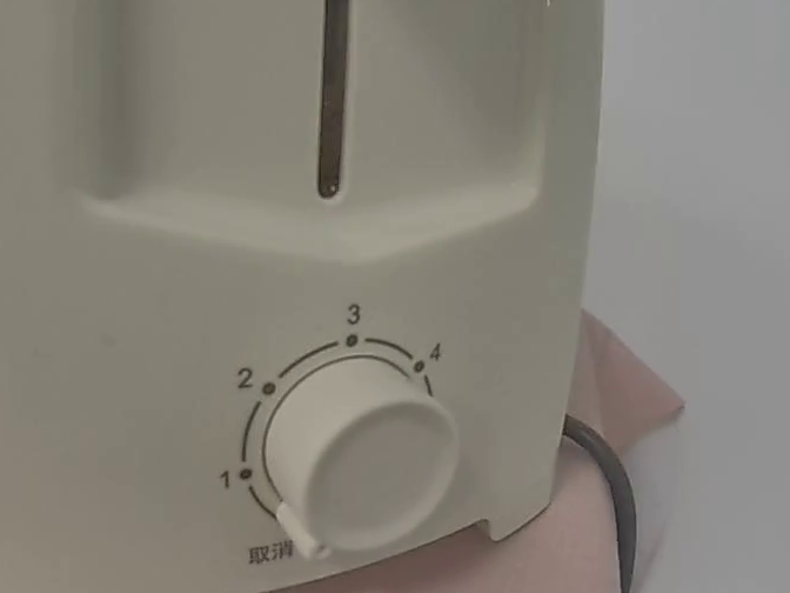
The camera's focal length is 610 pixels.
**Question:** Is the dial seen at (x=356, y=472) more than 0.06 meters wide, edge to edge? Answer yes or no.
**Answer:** No

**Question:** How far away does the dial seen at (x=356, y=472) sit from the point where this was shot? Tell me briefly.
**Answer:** Measured from the camera, the dial seen at (x=356, y=472) is 9.1 centimeters away.

